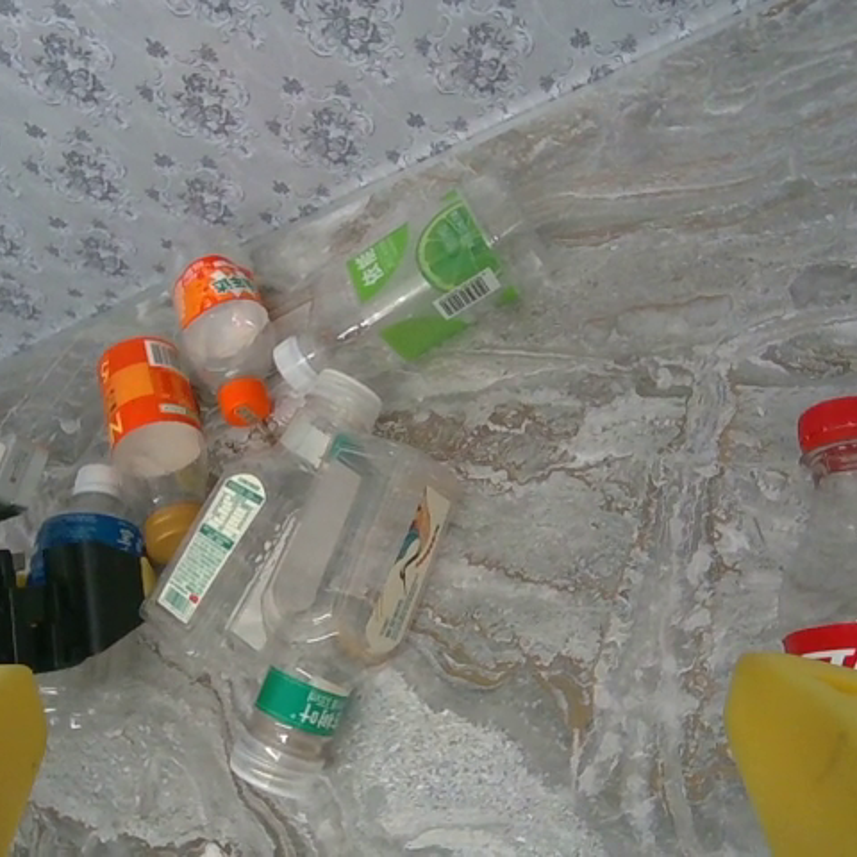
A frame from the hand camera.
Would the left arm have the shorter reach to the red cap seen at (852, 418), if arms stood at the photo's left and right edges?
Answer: No
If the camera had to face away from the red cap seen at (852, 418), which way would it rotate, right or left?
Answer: Left
